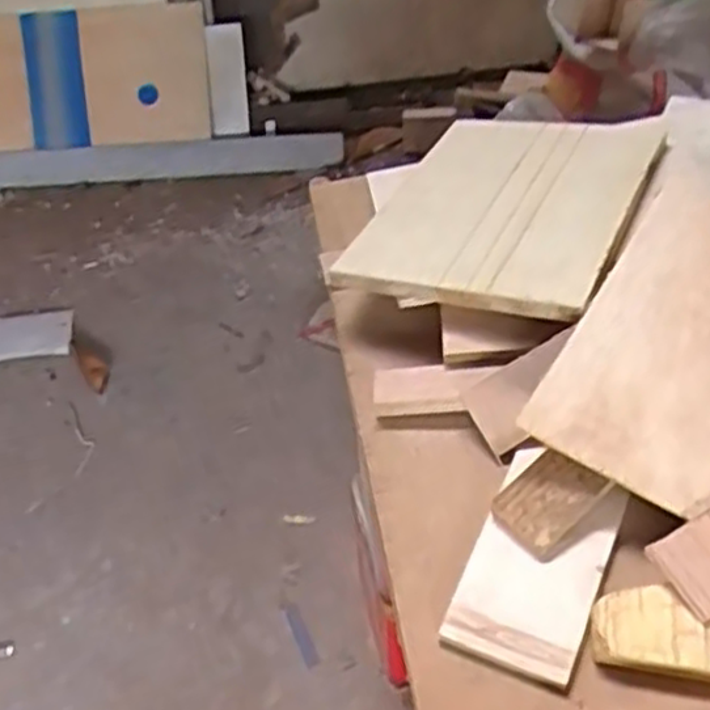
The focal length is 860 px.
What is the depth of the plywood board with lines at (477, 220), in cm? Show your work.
Opposite edges: (330, 282), (661, 117)
Real span ≈ 35.4 cm
Span in pixels = √((661 − 330)² + (282 − 117)²) = 370 px
Distance from the camera = focal length × real span ÷ span in pixels = 860 × 35.4 ÷ 370 = 82.3 cm
